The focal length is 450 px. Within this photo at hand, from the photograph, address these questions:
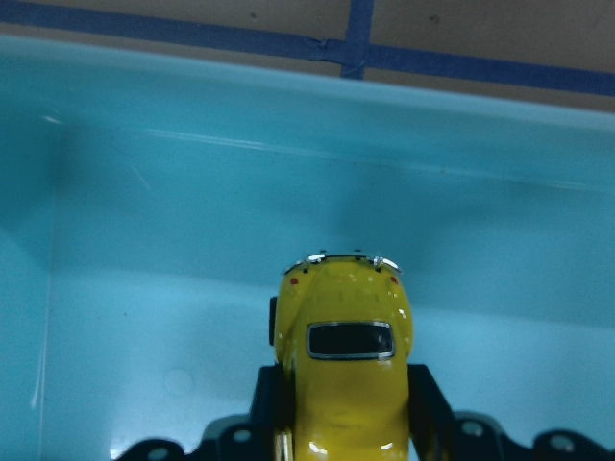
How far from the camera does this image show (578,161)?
15.1 cm

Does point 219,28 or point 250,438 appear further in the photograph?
point 219,28

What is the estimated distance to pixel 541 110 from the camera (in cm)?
10.2

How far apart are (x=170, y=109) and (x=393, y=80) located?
100mm

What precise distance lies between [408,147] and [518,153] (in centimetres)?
3.7

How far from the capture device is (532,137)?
122mm

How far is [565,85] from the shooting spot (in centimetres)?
19.8

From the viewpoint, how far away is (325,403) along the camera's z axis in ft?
0.43

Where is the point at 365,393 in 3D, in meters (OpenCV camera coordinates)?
(0.017, 0.048, 0.132)

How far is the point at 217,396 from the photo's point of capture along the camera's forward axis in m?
0.21

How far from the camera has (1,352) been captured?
18.1cm

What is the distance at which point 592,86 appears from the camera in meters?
0.20

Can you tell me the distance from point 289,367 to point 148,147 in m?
0.12

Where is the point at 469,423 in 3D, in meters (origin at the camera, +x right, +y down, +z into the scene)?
(0.040, 0.049, 0.112)

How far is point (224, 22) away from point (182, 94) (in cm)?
8.9

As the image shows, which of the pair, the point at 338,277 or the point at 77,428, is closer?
the point at 338,277

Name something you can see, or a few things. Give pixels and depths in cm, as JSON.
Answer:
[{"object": "yellow beetle car", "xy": [346, 355], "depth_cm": 13.4}]

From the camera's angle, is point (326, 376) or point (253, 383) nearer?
point (326, 376)
